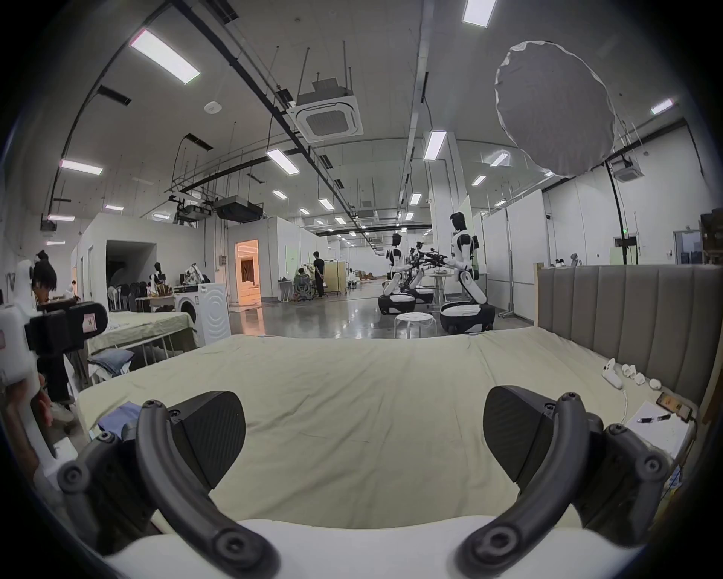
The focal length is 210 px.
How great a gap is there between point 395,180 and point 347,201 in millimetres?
2236

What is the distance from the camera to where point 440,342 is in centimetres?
100.6

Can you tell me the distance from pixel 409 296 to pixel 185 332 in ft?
12.042

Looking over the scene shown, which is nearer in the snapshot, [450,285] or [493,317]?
[493,317]

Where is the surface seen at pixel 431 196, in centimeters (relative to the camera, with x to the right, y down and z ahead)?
(213.5, -283.6, 588.7)

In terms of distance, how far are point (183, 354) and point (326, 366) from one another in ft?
2.699

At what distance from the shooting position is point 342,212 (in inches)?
336.50

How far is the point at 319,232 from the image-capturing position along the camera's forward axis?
847.8 cm

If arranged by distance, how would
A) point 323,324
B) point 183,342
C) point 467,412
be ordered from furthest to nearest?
point 323,324
point 183,342
point 467,412

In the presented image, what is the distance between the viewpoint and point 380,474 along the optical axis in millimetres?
285

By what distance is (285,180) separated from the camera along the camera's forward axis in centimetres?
772.3

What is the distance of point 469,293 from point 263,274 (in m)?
6.927

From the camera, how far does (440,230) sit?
5870 millimetres

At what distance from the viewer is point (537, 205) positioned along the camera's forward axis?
6.525 ft

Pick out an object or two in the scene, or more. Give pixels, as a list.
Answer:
- blue crumpled cloth (116, 417)
- phone (673, 403)
- white paper sheet (656, 431)

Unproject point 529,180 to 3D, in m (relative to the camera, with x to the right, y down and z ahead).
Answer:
(7.192, -4.683, 6.521)

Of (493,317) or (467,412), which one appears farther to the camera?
(493,317)

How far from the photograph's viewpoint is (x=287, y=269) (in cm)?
776.8
